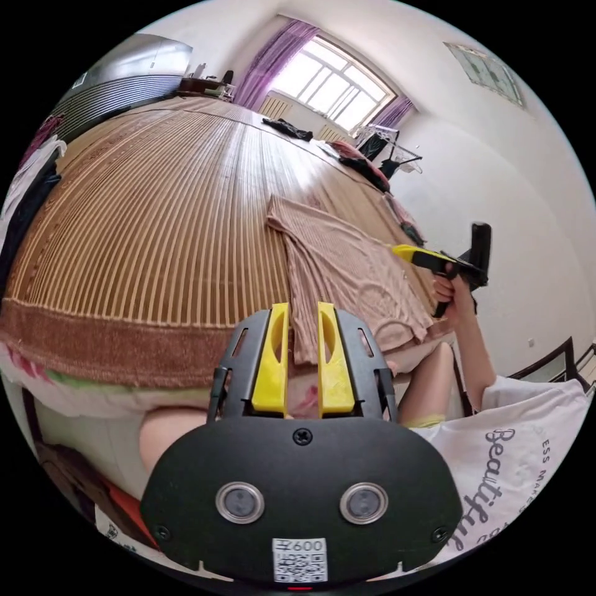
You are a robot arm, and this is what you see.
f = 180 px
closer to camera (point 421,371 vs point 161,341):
point 161,341
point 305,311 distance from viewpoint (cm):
32.3
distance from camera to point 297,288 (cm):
33.0
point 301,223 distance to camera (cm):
44.3
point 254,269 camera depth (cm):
30.9
